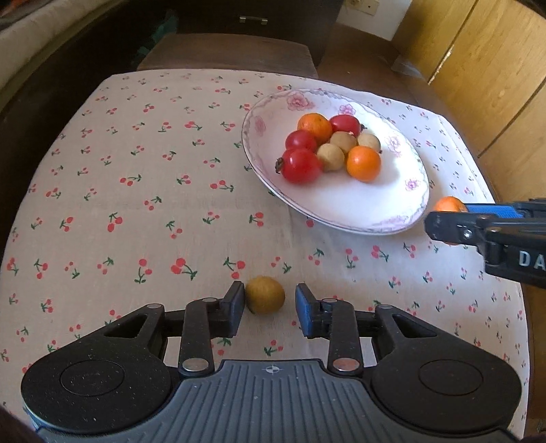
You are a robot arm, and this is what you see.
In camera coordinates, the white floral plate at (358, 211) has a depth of 21 centimeters.
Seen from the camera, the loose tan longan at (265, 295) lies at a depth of 15 centimeters.
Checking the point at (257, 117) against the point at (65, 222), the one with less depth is the point at (65, 222).
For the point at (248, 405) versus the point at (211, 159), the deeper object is the point at (211, 159).
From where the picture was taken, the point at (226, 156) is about 22 centimeters away.
